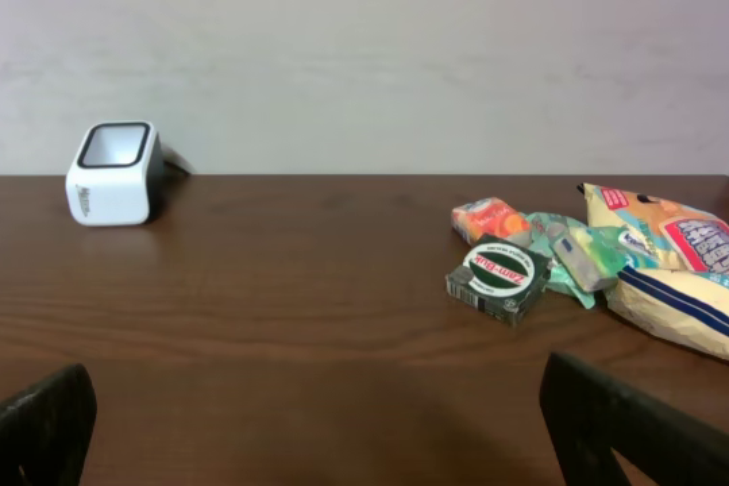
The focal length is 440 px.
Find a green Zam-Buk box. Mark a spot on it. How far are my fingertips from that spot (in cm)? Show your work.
Where the fingertips would meet: at (308, 401), depth ≈ 9.5 cm
Green Zam-Buk box: at (500, 277), depth ≈ 35.8 cm
Ahead = object depth − fingertip depth = 35.8 − 9.5 = 26.3 cm
Right of the fingertips ≈ 15.7 cm
Down from the fingertips ≈ -0.5 cm
Straight-line distance = √(ahead² + right² + down²) = √(26.3² + 15.7² + (-0.5)²) = 30.6 cm
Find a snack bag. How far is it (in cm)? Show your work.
Location: (485, 216)
Opposite edges: (451, 220), (527, 222)
Size in the image = √((527 − 451)² + (222 − 220)²) = 76 px
Real size ≈ 7.4 cm
Distance = focal length × real size / size in the image = 440 × 7.4 / 76 = 42.8 cm
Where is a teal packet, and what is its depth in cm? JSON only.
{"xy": [551, 224], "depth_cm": 42.4}
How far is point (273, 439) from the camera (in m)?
0.27
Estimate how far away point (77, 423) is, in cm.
8.6
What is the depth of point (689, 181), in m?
0.59
